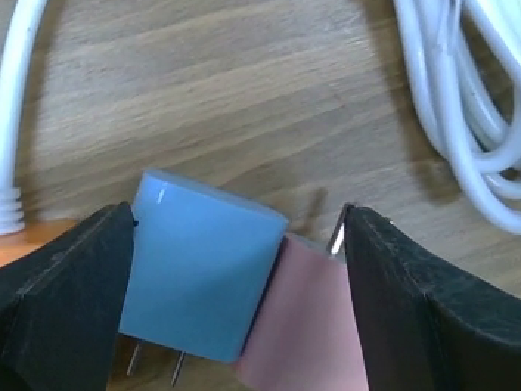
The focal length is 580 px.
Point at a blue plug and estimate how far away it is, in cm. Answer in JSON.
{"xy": [208, 242], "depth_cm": 15.2}
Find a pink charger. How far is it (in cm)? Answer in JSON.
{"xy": [301, 359], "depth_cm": 15.8}
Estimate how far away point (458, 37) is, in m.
0.170
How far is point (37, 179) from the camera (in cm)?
17.0
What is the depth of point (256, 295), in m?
0.157
